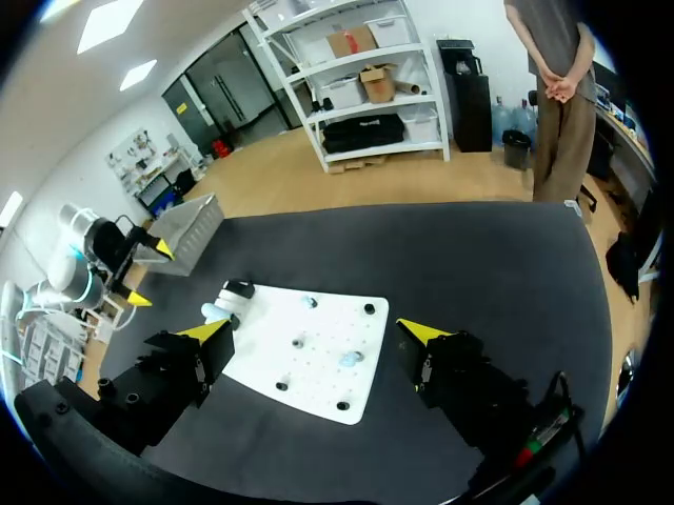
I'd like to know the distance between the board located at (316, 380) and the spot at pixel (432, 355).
About 20.7 centimeters.
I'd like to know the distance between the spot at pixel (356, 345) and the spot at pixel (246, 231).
About 37.1 centimeters.
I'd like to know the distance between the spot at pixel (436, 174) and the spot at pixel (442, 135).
About 34.7 centimeters.
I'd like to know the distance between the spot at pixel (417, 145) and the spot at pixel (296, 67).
About 211.6 centimeters.
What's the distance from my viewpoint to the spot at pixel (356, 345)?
Close to 24.2 centimeters.
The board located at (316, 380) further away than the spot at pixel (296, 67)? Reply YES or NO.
NO
